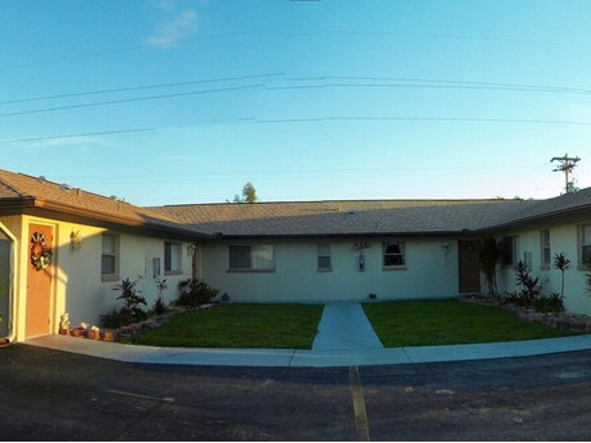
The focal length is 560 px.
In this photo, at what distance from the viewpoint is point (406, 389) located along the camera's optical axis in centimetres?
636

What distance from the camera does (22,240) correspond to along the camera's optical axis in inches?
389

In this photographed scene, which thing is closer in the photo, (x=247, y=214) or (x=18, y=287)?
(x=18, y=287)

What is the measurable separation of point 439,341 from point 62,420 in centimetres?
634

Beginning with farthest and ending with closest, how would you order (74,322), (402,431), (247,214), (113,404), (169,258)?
(247,214) > (169,258) > (74,322) > (113,404) > (402,431)

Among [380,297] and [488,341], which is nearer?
[488,341]

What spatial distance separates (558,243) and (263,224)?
10.6 m

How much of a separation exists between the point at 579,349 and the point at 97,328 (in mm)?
8803

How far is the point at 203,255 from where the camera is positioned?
67.5 ft

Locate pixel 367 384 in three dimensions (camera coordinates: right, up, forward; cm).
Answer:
(89, -198, 669)

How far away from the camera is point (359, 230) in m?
19.8

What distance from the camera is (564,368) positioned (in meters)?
7.19

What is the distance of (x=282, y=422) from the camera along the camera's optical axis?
527 centimetres

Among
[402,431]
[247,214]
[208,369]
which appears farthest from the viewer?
[247,214]

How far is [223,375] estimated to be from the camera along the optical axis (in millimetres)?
7383

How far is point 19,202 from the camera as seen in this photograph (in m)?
9.40

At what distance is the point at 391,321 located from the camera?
42.6 feet

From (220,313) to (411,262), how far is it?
7.79 m

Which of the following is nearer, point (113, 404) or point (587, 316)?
point (113, 404)

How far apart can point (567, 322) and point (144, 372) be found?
7.88 metres

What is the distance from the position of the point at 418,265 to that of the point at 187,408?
15.1 m

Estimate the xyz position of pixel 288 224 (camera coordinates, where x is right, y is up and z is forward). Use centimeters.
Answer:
(-21, -13, 2074)

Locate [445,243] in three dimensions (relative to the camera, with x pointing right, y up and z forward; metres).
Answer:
(5.56, -0.82, 20.05)
